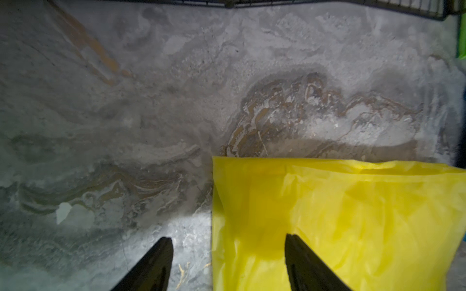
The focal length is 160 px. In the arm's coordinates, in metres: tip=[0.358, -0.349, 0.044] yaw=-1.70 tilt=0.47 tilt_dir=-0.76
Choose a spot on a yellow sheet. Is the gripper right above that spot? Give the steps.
Yellow sheet: pixel (379, 217)
Where the gripper would land: (219, 220)
Gap right in the image ~ 0.137 m
Gap up in the image ~ -0.009 m
Image right, in the arm's axes = (cos(yaw), sin(yaw)) = (cos(-1.70), sin(-1.70)) = (-0.129, -0.992)
Image up, in the arm's axes = (-sin(yaw), cos(yaw)) = (0.992, -0.129)
Move = gap right * image right + gap up * image up = 0.137 * (-0.129, -0.992) + (-0.009) * (0.992, -0.129) = (-0.027, -0.135) m
Goal = tip + move = (0.358, -0.349) + (-0.027, -0.135) = (0.331, -0.484) m
Distance to move = sqrt((-0.027)**2 + (-0.135)**2) = 0.138 m
Lined up (within 0.02 m)? 0.138 >= 0.02, so no
